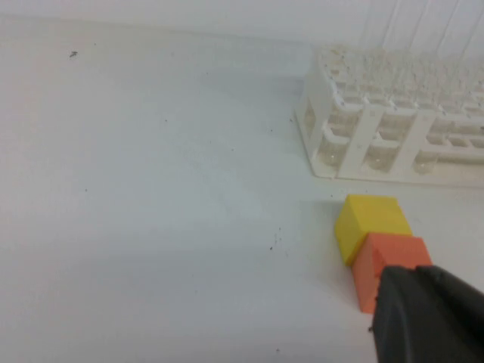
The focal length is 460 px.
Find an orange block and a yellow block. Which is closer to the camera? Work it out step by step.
Orange block: pixel (382, 249), depth: about 28.9 cm
Yellow block: pixel (365, 213), depth: about 32.0 cm
Depths: 28.9 < 32.0
Closer: orange block
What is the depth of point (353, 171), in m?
0.41
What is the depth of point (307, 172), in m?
0.41
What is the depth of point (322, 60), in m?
0.41
